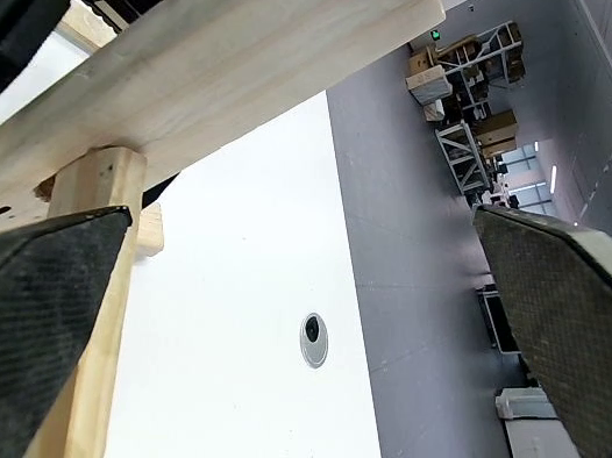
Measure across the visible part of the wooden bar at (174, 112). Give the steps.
Physical span ≈ 4.8 cm
Edge pixels: (127, 31), (201, 157)
Span in the image = sqrt((201 - 127)^2 + (157 - 31)^2) = 146 px
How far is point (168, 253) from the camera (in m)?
0.284
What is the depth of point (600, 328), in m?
0.060
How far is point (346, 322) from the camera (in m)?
0.491
